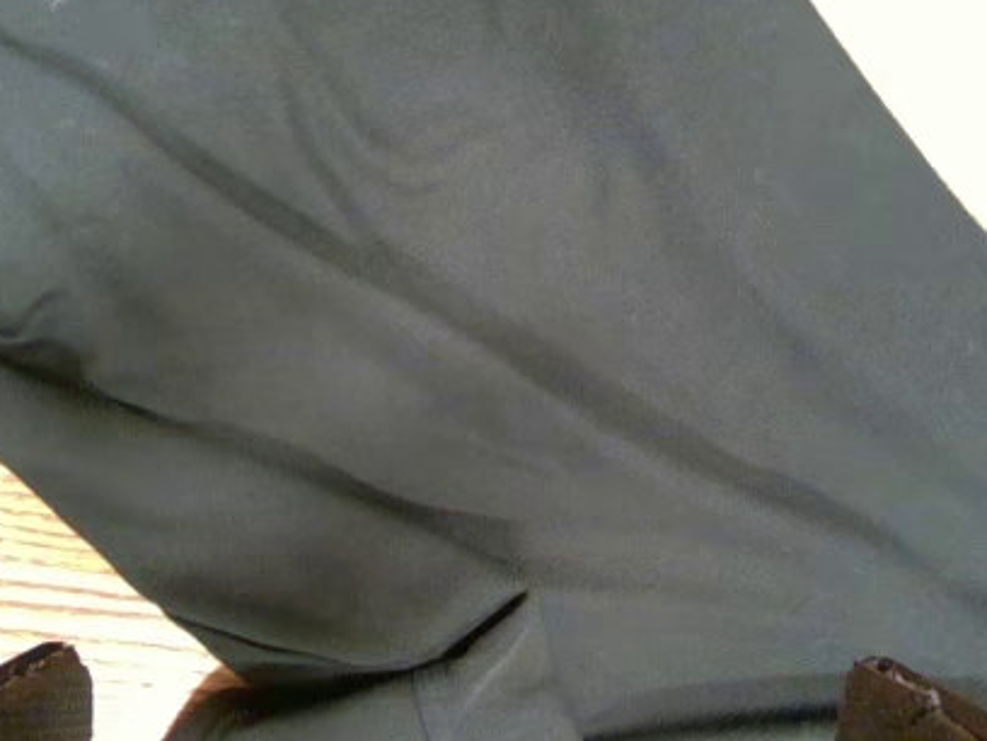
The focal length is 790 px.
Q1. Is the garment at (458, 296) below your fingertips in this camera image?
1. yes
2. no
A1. 2

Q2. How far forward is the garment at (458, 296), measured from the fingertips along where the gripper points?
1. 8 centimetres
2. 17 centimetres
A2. 2

